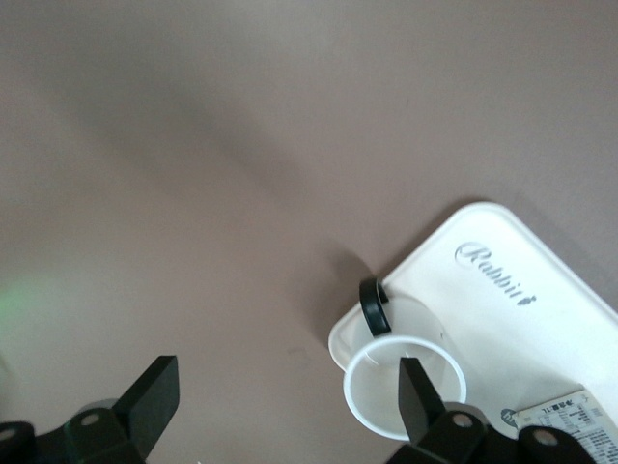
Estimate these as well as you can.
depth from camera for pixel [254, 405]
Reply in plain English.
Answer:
About 42.6 cm from the camera.
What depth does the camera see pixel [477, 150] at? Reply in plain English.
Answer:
Approximately 32.4 cm.
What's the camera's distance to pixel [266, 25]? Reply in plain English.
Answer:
Somewhere near 32.4 cm.
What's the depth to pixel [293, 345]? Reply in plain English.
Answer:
I'd say 39.9 cm.
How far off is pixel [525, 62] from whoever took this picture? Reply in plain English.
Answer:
Around 30.2 cm.
